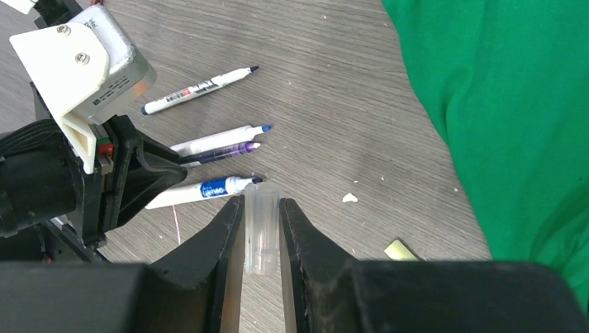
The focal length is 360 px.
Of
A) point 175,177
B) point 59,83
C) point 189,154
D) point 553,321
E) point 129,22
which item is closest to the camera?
point 553,321

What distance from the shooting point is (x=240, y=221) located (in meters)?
0.113

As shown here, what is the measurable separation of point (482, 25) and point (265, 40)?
152 mm

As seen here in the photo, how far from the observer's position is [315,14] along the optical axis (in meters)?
0.260

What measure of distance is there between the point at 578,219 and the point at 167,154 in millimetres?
268

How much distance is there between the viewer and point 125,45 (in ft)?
0.494

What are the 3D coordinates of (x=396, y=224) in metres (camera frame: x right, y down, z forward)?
(0.067, 0.038, 0.243)

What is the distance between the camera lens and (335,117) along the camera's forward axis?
0.258 meters

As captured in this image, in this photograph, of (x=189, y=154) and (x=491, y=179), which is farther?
(x=189, y=154)

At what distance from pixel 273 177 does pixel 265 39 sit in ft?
0.358

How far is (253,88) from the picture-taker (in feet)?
0.943

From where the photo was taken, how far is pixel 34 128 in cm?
19.1

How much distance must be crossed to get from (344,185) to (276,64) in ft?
0.349

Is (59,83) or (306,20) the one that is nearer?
(59,83)

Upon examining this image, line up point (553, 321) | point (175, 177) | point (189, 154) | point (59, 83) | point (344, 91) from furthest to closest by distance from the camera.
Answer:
point (189, 154)
point (175, 177)
point (344, 91)
point (59, 83)
point (553, 321)

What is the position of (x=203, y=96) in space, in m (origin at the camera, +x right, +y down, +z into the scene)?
(-0.081, -0.062, 0.311)

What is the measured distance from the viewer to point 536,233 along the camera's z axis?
200 mm

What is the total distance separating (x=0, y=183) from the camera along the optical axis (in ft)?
0.575

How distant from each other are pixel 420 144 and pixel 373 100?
1.66 inches

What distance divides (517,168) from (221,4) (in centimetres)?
24.8

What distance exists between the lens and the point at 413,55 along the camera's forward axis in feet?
0.682

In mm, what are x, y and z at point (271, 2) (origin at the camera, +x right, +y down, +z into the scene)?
(-18, -128, 276)

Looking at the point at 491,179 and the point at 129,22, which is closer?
the point at 491,179
